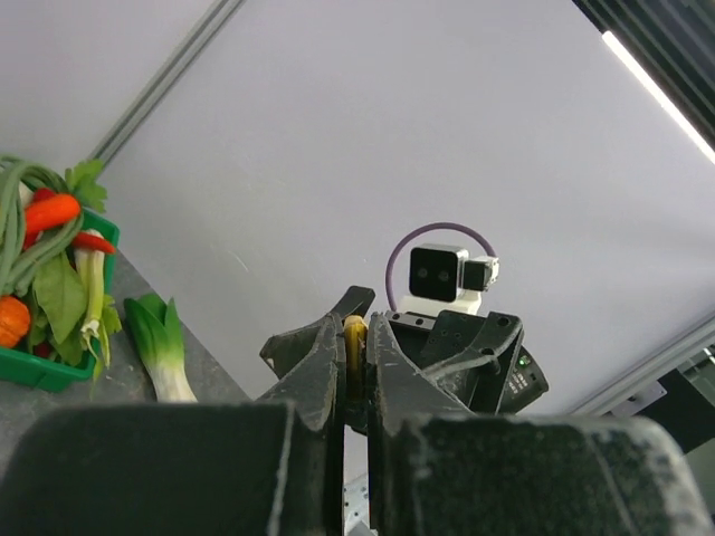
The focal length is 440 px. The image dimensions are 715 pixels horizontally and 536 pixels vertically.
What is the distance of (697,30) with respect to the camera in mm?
2494

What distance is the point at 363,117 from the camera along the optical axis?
2.667ft

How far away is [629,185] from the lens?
751 mm

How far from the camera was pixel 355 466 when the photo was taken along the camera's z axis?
952 millimetres

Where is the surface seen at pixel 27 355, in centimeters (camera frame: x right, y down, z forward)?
(-41.5, 10.7, 53.4)

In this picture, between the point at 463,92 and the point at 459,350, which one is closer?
the point at 459,350

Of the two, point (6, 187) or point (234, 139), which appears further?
point (234, 139)

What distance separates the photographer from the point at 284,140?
847 millimetres

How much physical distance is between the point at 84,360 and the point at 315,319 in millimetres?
414

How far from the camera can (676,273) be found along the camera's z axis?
0.764 metres

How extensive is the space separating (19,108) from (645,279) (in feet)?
3.570

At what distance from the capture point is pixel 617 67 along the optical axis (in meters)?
0.729

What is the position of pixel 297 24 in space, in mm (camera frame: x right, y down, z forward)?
(-124, -453, 804)

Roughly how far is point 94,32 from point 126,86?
0.144 meters

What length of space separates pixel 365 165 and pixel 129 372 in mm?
545

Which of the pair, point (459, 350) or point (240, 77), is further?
point (240, 77)

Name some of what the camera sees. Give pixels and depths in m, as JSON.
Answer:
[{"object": "green tray", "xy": [45, 370], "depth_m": 0.549}]

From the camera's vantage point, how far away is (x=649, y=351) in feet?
2.615
